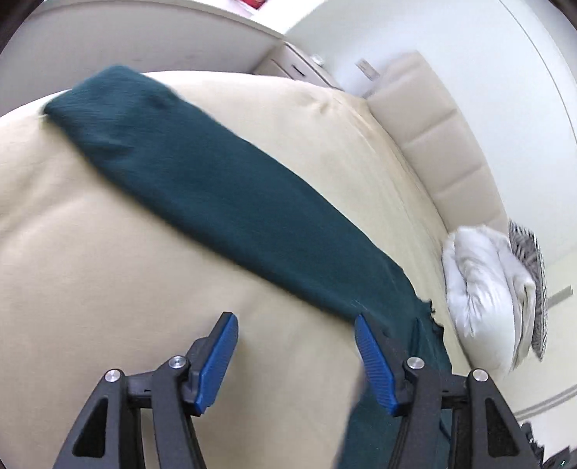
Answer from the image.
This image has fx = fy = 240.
From the look of it, the beige bed sheet @ 101,256 is 9.2cm from the camera.
The dark teal knit garment @ 218,186 lies at a distance from the beige bed sheet @ 101,256 of about 9.6cm.
In this image, the depth of the dark teal knit garment @ 218,186 is roughly 16.5cm.
Seen from the camera, the surface at 322,206 lies at a depth of 25.8cm.
